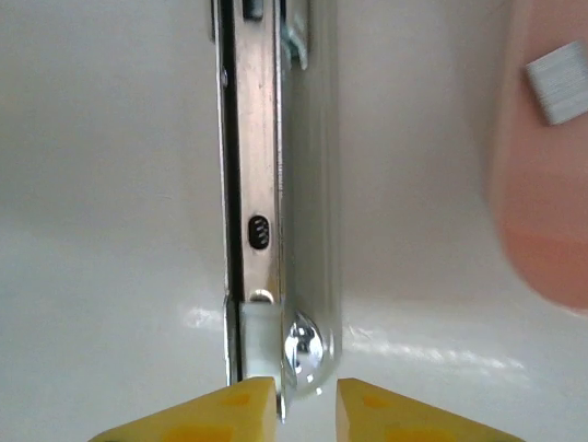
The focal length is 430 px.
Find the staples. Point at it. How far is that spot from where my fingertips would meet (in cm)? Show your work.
Where the fingertips would meet: at (306, 398), depth ≈ 9.4 cm
Staples: at (565, 81), depth ≈ 10.7 cm
Forward = object depth − fingertip depth = 10.7 − 9.4 = 1.3 cm
Right of the fingertips ≈ 6.5 cm
Down from the fingertips ≈ -7.5 cm
Straight-line distance = √(forward² + right² + down²) = √(1.3² + 6.5² + (-7.5)²) = 10.0 cm
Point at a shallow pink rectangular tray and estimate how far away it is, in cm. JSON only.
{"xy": [565, 255], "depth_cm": 11.9}
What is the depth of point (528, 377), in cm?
13.0
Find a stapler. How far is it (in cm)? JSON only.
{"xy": [278, 179], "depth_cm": 10.9}
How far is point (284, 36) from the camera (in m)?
0.103
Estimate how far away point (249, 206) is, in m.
0.111
